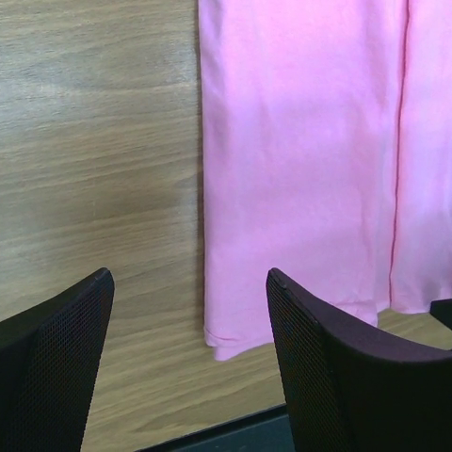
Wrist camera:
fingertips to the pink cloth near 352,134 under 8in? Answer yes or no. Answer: yes
